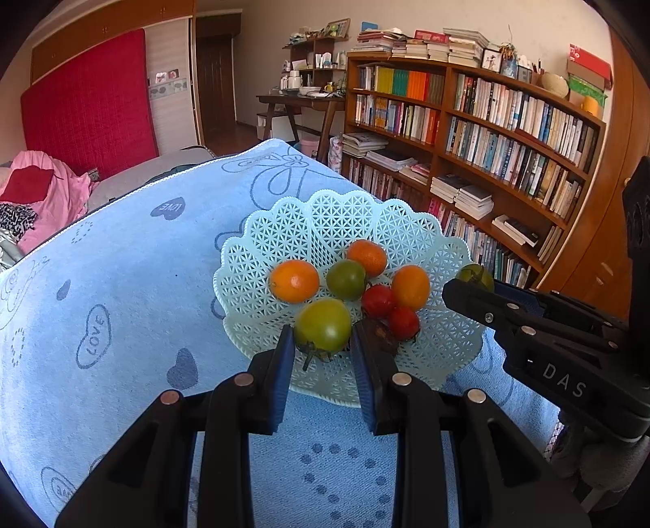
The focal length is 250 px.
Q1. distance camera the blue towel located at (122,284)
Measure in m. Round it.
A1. Its depth is about 0.23 m.

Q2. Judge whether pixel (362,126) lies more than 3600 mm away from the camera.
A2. nope

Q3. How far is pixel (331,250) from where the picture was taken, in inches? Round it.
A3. 11 in or so.

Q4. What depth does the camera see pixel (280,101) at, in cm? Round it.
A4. Pixel (280,101) sits about 189 cm away.

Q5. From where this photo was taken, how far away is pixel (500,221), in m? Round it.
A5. The camera is 1.07 m from pixel (500,221).

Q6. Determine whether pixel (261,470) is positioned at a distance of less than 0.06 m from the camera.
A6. nope

